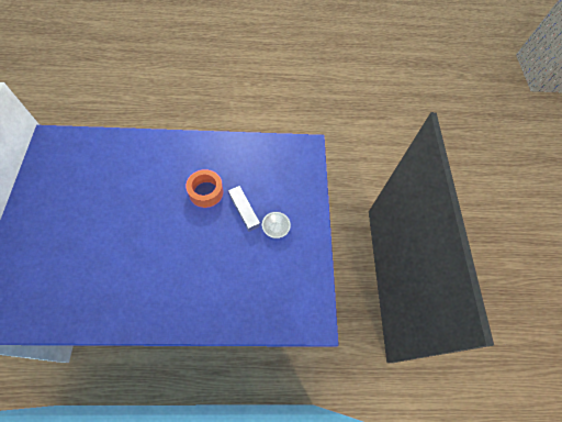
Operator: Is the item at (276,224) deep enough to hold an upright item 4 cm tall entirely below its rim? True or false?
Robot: false
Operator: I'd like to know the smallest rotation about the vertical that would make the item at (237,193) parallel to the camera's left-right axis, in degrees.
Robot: 62
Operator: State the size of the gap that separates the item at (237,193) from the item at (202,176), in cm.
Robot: 2
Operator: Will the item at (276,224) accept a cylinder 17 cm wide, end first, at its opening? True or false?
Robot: false
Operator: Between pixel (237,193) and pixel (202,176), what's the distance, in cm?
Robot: 13
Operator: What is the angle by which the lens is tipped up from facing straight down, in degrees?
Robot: 26
